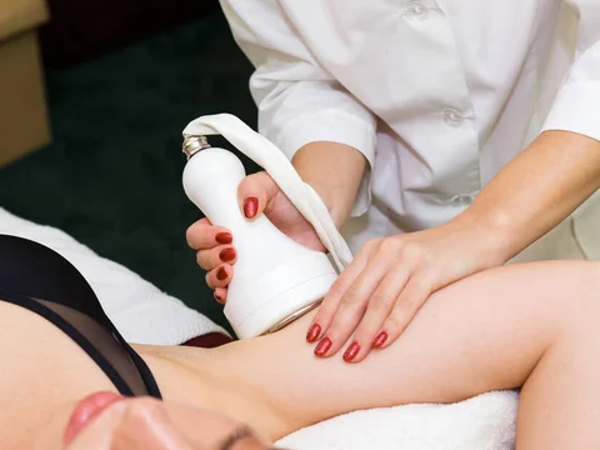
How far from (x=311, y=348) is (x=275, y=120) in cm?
47

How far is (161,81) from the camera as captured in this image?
3249 mm

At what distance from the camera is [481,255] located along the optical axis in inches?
39.6

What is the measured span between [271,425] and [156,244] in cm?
167

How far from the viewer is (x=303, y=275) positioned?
3.24ft

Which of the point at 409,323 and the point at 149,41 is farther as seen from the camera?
the point at 149,41

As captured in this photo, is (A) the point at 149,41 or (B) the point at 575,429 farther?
(A) the point at 149,41

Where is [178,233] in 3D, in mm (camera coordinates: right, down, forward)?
(-368, 25, 2592)

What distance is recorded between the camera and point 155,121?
304cm

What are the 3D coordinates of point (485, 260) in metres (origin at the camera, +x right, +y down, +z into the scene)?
(0.22, 0.04, 1.01)

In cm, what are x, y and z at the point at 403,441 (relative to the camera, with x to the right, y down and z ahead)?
(11, 23, 90)

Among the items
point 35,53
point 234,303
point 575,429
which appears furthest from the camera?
point 35,53

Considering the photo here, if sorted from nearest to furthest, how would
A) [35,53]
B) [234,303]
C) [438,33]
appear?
[234,303] → [438,33] → [35,53]

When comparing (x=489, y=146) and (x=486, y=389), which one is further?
(x=489, y=146)

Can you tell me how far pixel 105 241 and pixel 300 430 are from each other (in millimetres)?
1723

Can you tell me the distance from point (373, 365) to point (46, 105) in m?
2.32

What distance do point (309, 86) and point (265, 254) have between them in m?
0.42

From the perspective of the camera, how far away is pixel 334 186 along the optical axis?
120 centimetres

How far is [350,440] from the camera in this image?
897 mm

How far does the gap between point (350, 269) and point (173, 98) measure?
2306 millimetres

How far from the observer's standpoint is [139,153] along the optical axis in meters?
2.90

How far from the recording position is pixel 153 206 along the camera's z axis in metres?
2.69

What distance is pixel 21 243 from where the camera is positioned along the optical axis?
1026 mm
